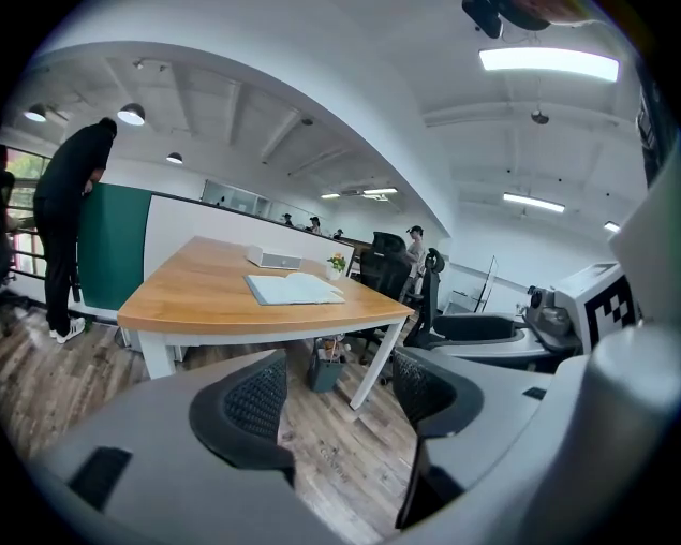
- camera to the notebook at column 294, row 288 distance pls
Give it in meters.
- 0.54 m
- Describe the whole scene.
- A wooden-topped table with white legs stands in a bright office, holding an open book, a small pale box and a little potted plant. A person in dark clothes leans over a partition on the left, and more people are visible in the background. Grey gripper parts fill the foreground, with a black office chair and other equipment to the right.
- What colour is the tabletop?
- The tabletop is a light wood brown.
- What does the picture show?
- It shows a fisheye view from a gripper facing a wooden-topped table in an office with people in the background.
